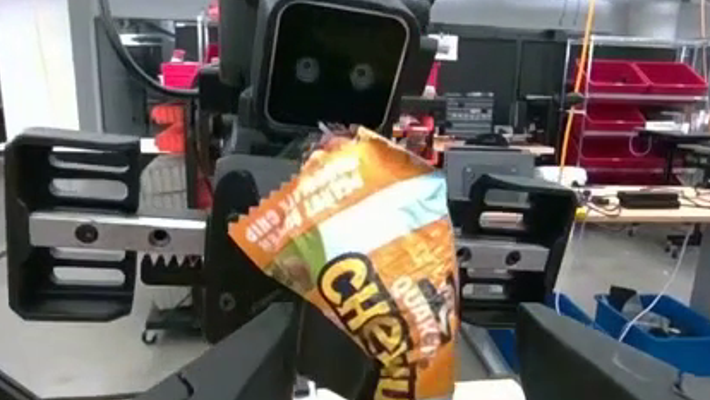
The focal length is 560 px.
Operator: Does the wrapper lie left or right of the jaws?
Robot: Left.
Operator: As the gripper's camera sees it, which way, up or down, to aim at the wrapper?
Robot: Up.
